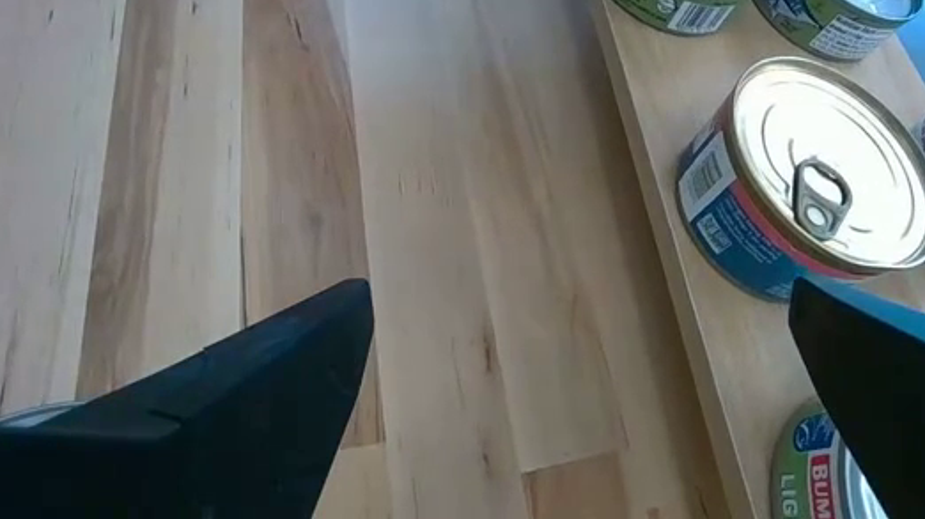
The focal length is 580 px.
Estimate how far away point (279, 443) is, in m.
0.076
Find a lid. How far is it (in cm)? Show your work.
Position in the image: (833, 160)
Opposite edges: (743, 77), (924, 257)
Apparent span = √((924 − 743)² + (257 − 77)²) = 255 px
Actual span ≈ 8.5 cm
Depth = focal length × actual span / apparent span = 580 × 8.5 / 255 = 19.3 cm
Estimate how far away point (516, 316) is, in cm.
22.7
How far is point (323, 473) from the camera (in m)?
0.088
